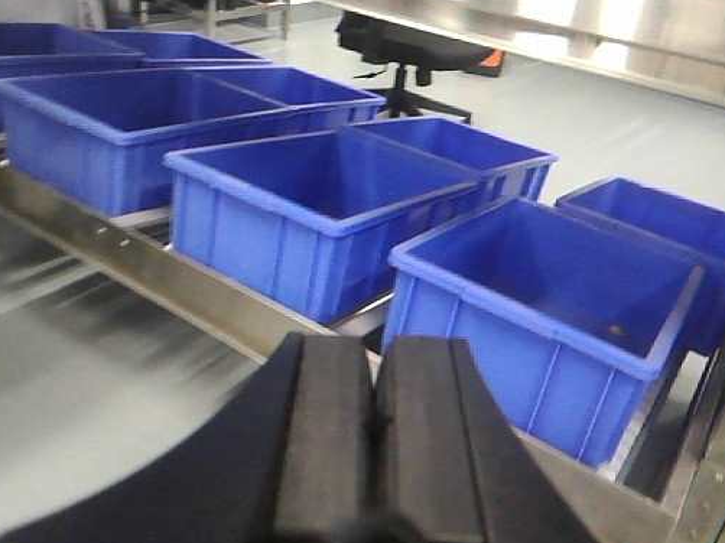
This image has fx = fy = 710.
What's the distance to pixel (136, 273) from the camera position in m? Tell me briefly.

1.28 metres, roughly.

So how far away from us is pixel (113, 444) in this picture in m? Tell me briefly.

Looks like 1.38 metres.

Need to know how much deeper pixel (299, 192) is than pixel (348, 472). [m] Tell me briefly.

Just about 1.38 metres.

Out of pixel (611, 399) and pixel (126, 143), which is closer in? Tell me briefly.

Closer: pixel (611, 399)

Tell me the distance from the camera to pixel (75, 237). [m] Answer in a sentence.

That's 1.35 metres.

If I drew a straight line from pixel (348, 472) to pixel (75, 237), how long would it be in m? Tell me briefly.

Around 1.37 metres.

